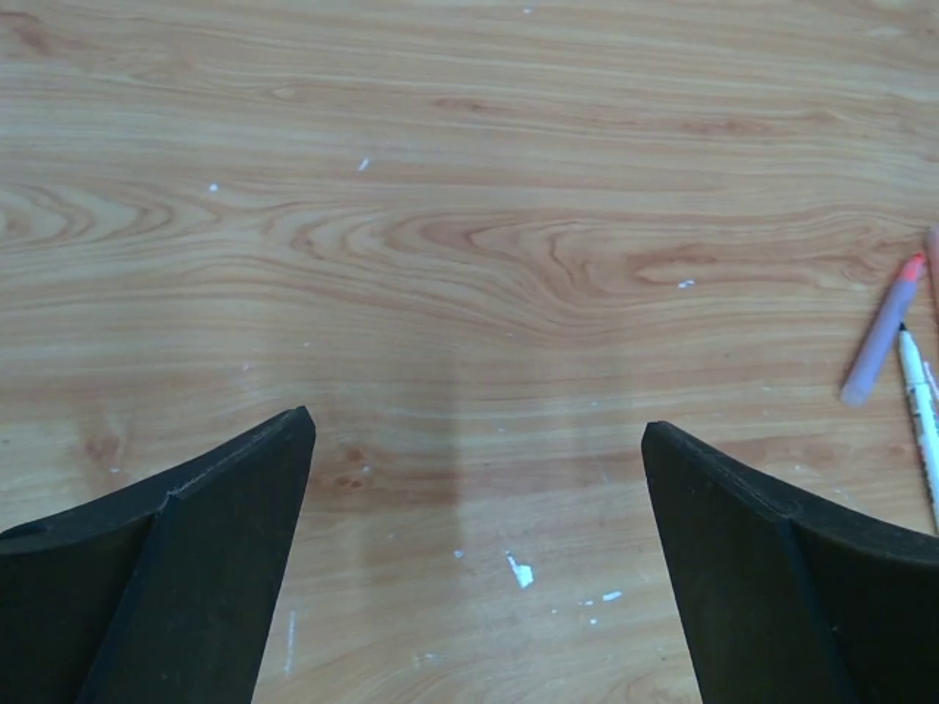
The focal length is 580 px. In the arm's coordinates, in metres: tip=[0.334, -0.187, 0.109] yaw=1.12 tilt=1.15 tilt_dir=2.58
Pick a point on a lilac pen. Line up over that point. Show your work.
Lilac pen: pixel (882, 336)
Spot straight below the gripper: (423, 458)
Error right in the image: about 0.236 m
Error up in the image: about 0.071 m
Image right, in the arm's axes = (cos(yaw), sin(yaw)) = (cos(1.12), sin(1.12)) = (0.436, 0.900)
Image up, in the arm's axes = (-sin(yaw), cos(yaw)) = (-0.900, 0.436)
Move = error right * image right + error up * image up = 0.236 * (0.436, 0.900) + 0.071 * (-0.900, 0.436) = (0.039, 0.243) m
New position = tip + move = (0.334, -0.187) + (0.039, 0.243) = (0.373, 0.056) m
Length of the move = sqrt(0.039^2 + 0.243^2) = 0.246 m
Already lined up (within 0.02 m)? 0.246 >= 0.02, so no
